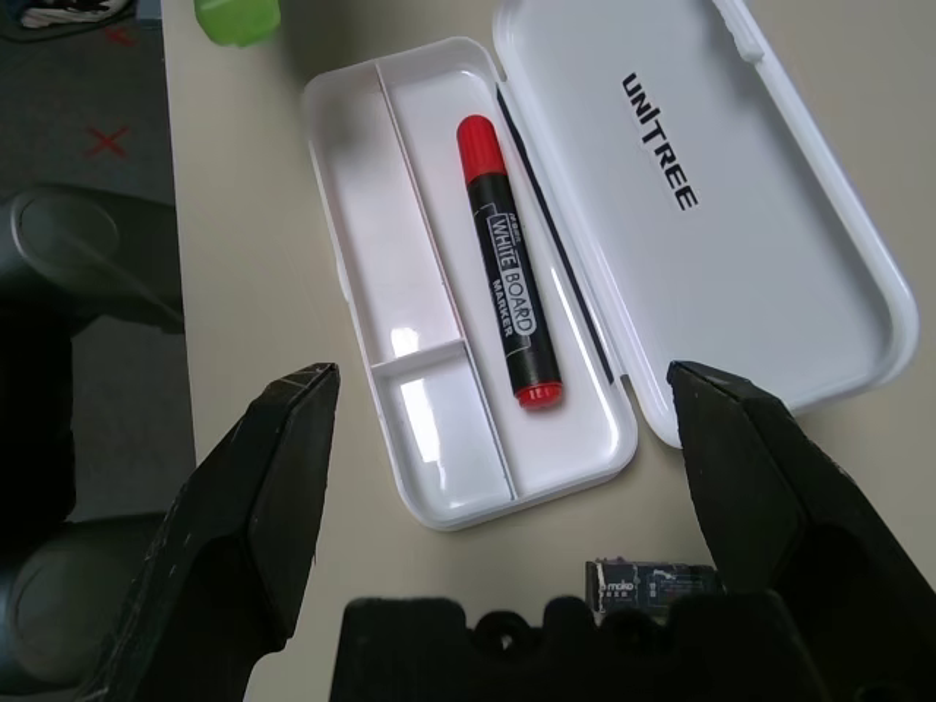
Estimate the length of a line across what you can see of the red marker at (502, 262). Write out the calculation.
True span: about 1.7 cm
Opposite edges: (486, 267), (528, 257)
Span in pixels = sqrt((528 - 486)^2 + (267 - 257)^2) = 43 px
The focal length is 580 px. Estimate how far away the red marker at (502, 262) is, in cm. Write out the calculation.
Distance = focal length * true span / span in pixels = 580 * 1.7 / 43 = 22.9 cm
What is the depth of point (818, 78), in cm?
25.0
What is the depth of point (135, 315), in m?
0.43
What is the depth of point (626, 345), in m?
0.20
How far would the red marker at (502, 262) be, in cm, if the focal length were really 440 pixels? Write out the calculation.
Distance = focal length * true span / span in pixels = 440 * 1.7 / 43 = 17.4 cm
